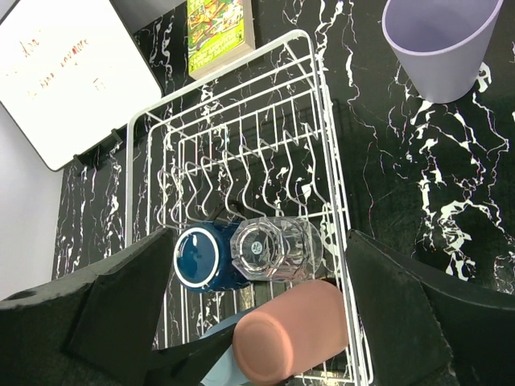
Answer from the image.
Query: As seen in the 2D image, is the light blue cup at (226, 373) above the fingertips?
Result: No.
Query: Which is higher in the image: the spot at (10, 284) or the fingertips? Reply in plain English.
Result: In the image, the fingertips appear higher than the spot at (10, 284).
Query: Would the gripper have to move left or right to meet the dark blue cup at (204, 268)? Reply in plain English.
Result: Going by the photo, left.
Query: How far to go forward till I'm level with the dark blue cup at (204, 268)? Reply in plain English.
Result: Looks like 9.0 centimeters.
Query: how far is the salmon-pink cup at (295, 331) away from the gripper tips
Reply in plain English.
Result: Distance is 15.1 centimeters.
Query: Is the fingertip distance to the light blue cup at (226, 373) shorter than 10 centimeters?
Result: no
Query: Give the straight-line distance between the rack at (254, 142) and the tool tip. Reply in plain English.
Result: Close to 35.9 centimeters.
